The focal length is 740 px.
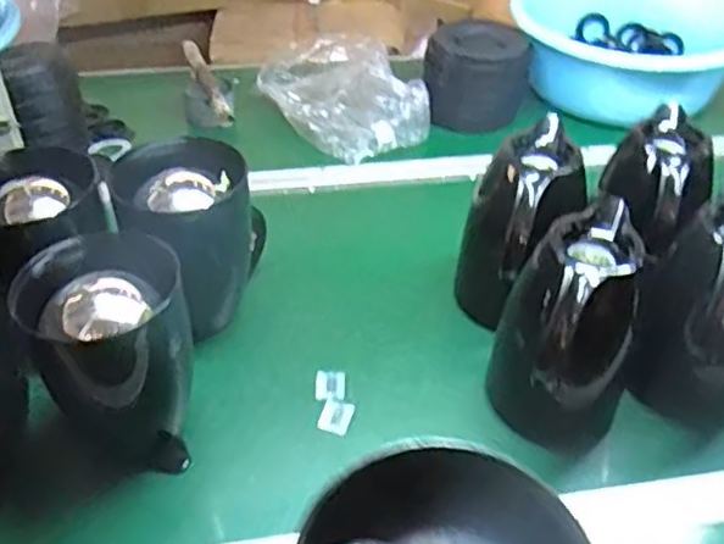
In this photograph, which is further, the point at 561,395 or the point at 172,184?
the point at 172,184

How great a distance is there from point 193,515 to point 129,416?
0.11m

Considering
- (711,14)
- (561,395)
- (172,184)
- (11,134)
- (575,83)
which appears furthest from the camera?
(711,14)

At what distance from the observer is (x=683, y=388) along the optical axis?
2.322ft

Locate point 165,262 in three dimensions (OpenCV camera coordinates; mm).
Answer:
(-165, -8, 621)

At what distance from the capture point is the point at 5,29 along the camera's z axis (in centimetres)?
103.9

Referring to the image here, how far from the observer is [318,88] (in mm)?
1194

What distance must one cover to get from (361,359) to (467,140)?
1.697 ft

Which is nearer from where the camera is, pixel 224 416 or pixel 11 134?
pixel 224 416

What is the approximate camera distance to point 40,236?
64.1 cm

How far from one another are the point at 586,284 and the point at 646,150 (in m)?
0.25

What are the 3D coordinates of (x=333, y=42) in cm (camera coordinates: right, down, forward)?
(-4.7, -37.6, 121.1)

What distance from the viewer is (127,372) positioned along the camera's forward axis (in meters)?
0.65

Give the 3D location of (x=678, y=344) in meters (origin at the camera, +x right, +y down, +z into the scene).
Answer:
(0.299, 0.068, 0.698)

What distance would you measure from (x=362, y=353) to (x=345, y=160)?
360 mm

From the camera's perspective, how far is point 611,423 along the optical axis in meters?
0.71

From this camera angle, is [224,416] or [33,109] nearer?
[224,416]

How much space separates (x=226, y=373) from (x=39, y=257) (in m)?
0.23

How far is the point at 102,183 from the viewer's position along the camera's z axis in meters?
0.69

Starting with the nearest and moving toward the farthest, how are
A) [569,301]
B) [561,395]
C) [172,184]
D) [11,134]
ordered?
[569,301]
[561,395]
[172,184]
[11,134]

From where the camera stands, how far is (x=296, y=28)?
5.568 ft

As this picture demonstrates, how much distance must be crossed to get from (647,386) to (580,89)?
23.03 inches

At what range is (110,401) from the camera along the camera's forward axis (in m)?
0.65
